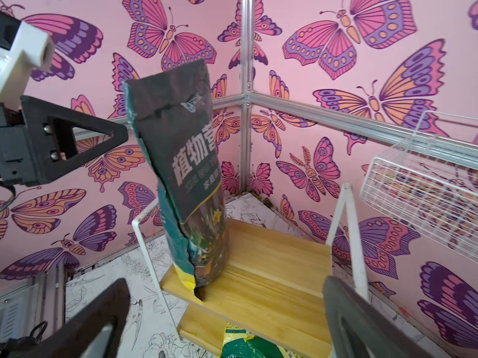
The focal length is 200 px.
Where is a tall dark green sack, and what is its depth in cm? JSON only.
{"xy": [169, 102], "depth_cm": 20.9}
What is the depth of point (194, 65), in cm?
26.7
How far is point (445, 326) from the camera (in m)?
0.459
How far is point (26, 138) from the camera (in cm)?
16.7
